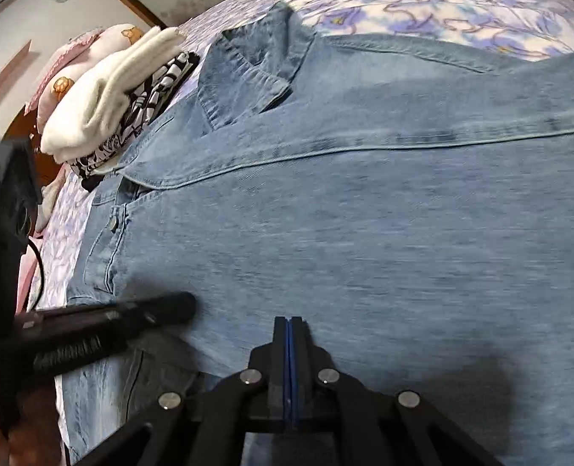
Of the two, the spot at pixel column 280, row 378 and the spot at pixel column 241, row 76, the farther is the spot at pixel column 241, row 76.
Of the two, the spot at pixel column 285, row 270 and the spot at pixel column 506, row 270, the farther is the spot at pixel column 285, row 270.
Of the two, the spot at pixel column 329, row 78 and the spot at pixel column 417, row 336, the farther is the spot at pixel column 329, row 78.
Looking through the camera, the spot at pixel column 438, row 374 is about 8 cm away.
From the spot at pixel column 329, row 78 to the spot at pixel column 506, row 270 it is 18 cm.
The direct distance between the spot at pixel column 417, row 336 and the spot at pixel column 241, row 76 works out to 28 cm.
